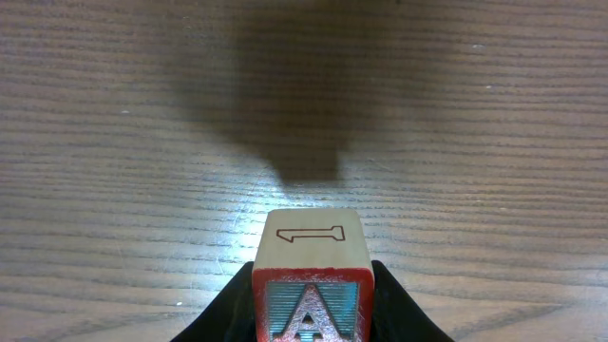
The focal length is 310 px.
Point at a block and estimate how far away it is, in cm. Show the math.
Position in the image: (313, 272)
Edge pixels: (253, 275), (372, 275)
Span in the image = 372 - 253 = 119 px
Real span ≈ 2.9 cm
Distance = focal length · real span / span in the image = 310 · 2.9 / 119 = 7.6 cm
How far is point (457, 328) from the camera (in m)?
0.165
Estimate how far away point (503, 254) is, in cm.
15.3
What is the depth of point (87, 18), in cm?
11.3
